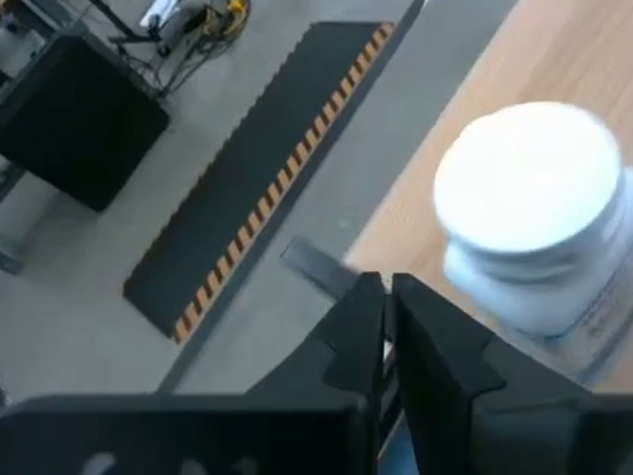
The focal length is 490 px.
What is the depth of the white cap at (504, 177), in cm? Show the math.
Actual size ≈ 3.9 cm
Edge pixels: (436, 177), (620, 177)
Size in pixels = 620 - 436 = 184 px
Depth = focal length * actual size / size in pixels = 490 * 3.9 / 184 = 10.4 cm
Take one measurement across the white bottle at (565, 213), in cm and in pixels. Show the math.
Actual size ≈ 4.9 cm
Edge pixels: (481, 308), (620, 152)
Size in pixels = sqrt((620 - 481)^2 + (308 - 152)^2) = 209 px
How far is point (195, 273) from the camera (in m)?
1.735
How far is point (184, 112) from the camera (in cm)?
236.2
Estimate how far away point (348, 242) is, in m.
1.466
